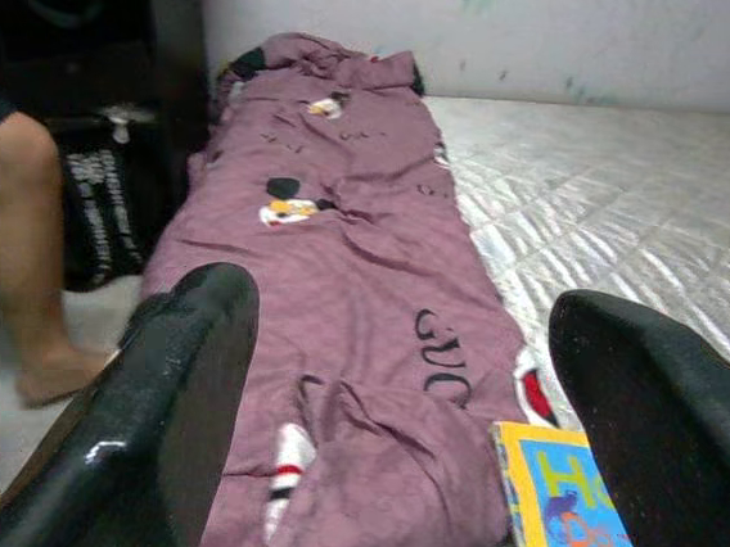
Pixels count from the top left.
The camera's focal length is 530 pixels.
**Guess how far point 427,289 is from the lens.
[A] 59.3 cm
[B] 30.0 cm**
A

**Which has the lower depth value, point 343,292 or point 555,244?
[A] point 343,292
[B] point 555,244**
A

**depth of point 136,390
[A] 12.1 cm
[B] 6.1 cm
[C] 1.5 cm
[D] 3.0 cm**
B

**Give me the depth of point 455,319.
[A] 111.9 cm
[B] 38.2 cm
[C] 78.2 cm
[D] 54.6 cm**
D

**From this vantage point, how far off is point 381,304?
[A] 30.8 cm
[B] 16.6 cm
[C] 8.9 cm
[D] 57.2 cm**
D

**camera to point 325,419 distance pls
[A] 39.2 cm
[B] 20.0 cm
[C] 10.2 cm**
A

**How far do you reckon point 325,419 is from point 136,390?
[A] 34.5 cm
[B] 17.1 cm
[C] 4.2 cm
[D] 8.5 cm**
A

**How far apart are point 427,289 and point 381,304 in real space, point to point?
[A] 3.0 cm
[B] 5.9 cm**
B

